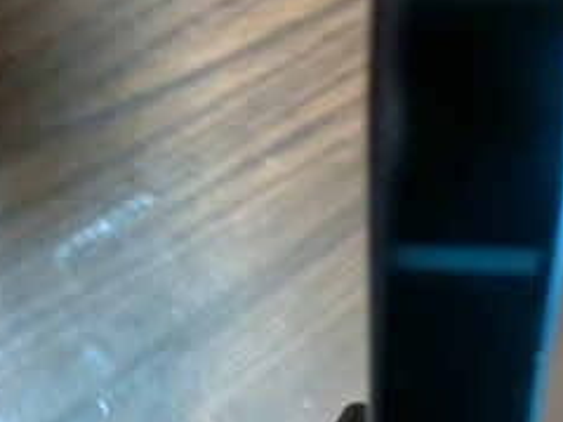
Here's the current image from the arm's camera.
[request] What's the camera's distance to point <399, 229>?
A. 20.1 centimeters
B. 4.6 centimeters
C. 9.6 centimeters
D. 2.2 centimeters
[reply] B
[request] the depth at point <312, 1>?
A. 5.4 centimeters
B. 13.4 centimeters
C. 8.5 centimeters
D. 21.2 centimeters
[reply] D
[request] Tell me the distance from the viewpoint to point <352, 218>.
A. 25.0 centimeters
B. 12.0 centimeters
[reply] A
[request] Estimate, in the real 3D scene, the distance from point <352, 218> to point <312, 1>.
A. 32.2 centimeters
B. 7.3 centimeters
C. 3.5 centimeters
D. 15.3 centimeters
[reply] B
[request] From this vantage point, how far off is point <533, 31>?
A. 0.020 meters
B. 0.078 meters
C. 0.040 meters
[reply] C
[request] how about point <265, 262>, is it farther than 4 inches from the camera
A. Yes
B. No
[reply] A
